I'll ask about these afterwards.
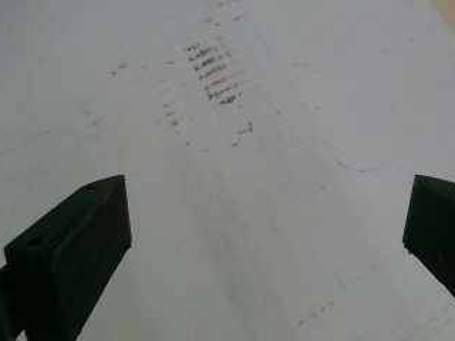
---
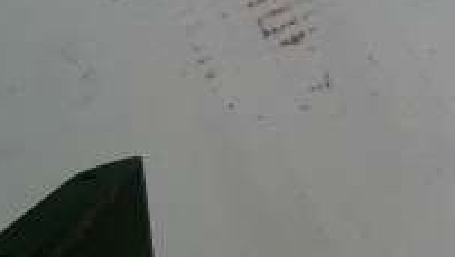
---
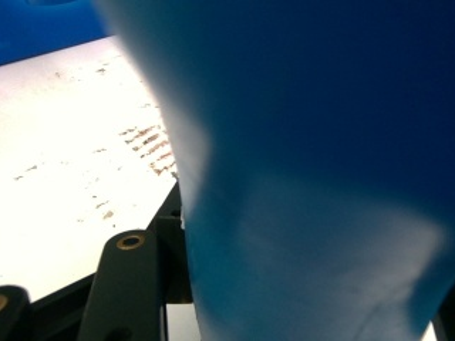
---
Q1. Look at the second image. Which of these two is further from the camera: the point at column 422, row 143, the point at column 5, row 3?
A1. The point at column 5, row 3

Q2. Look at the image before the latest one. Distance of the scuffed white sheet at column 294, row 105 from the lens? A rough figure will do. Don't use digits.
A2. Twenty-eight centimetres

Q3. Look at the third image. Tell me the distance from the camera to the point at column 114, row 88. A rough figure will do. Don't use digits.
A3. Thirty centimetres

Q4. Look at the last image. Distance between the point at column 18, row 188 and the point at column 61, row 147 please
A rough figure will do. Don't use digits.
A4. Four centimetres

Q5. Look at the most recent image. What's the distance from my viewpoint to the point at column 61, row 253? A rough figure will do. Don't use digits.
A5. Seventeen centimetres

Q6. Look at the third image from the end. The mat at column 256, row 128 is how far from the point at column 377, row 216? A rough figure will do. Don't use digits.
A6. Thirteen centimetres

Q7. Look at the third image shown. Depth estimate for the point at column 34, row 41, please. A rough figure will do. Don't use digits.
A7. Thirty-five centimetres

